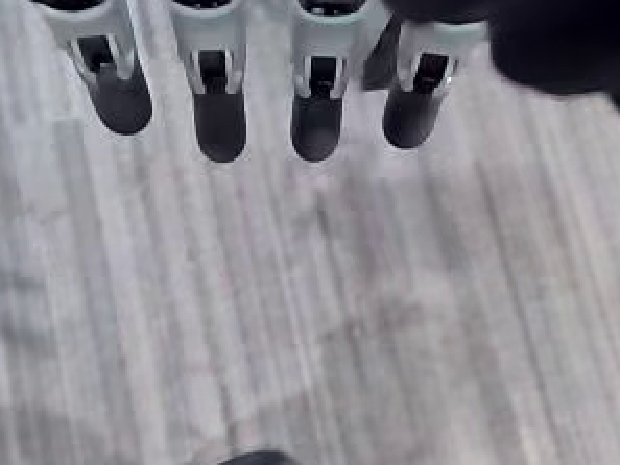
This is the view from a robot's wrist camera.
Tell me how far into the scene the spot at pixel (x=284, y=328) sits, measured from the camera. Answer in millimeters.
Approx. 635 millimeters
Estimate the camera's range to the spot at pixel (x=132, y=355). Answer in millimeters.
Approx. 589 millimeters
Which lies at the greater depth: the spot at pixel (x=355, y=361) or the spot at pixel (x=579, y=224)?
The spot at pixel (x=579, y=224)
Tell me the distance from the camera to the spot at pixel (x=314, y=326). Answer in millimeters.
Approx. 644 millimeters
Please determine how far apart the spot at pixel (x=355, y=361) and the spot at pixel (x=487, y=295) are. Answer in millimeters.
Approx. 167 millimeters
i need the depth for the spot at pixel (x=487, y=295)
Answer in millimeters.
Approx. 706 millimeters
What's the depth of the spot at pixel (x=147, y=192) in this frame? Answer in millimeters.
Approx. 632 millimeters
